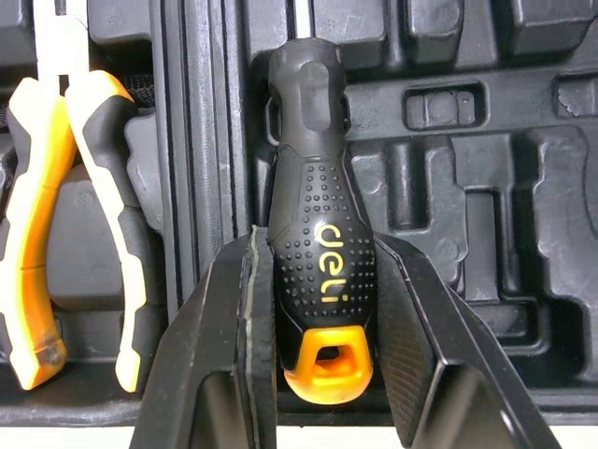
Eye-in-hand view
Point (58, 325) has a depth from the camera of 132mm.
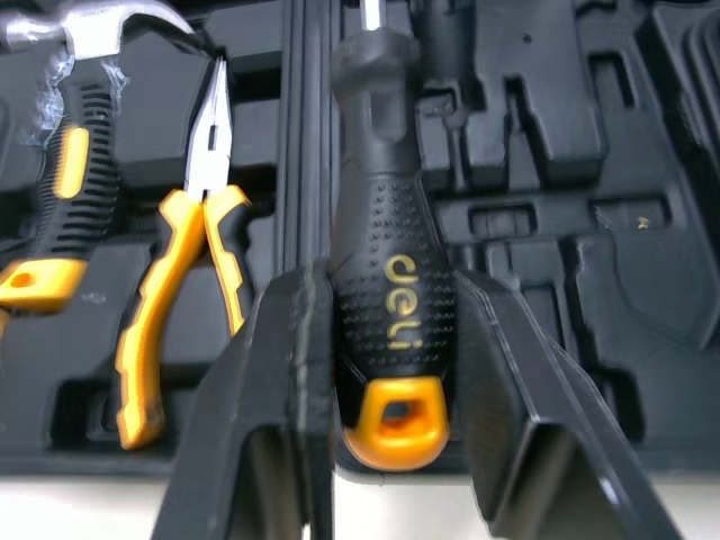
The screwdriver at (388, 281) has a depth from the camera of 78mm.
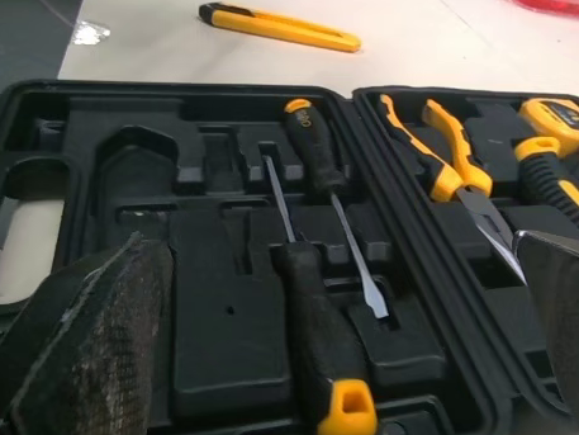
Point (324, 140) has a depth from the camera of 275mm.
